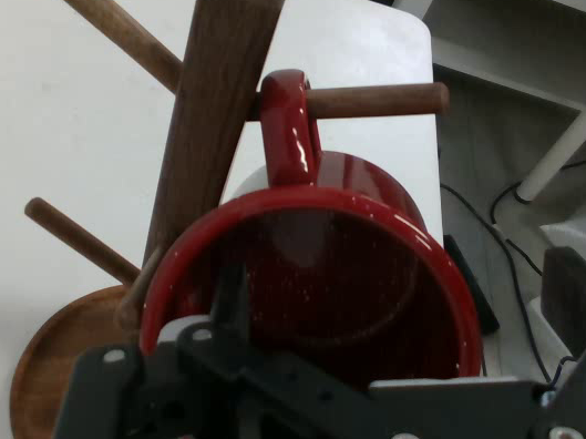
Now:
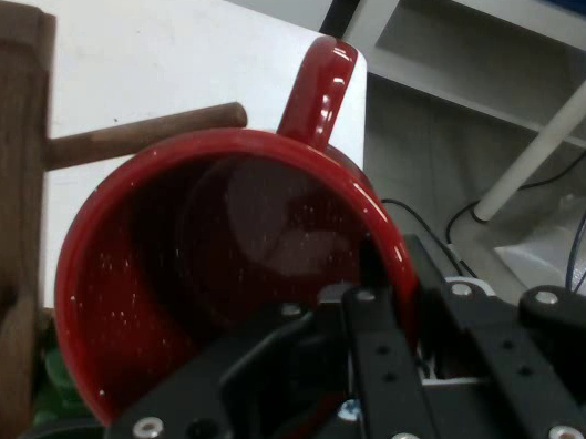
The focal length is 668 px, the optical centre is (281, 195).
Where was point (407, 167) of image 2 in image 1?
[447, 151]
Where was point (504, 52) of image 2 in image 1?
[541, 34]
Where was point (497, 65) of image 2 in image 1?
[536, 47]
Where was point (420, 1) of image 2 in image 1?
out of view
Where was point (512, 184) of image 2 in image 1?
[555, 162]
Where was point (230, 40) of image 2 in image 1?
[301, 12]
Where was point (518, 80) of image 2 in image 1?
[557, 60]
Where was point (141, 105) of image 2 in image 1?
hidden
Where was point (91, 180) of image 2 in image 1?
hidden
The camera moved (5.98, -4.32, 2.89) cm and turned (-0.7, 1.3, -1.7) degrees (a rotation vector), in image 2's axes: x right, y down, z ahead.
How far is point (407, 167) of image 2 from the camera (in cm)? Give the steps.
Same point in image 1: (447, 151)
Lens distortion: small
Without the rotation = (447, 151) rotated by (0.7, -1.3, 1.7) degrees = (432, 148)
Disparity in x = 432 − 407 = 25 px
Pixels from centre = 432 − 281 = 151 px
Depth = (focal length × move right − pixels from centre × move ahead) ÷ disparity = (668 × 5.98 − 151 × 2.89) ÷ 25 = (3994.64 − 436.39) ÷ 25 = 3558.25 ÷ 25 = 142.3 cm
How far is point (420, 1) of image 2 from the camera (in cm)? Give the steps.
Same point in image 1: out of view, so can't triangulate
Depth by eye ≈ 137.8 cm
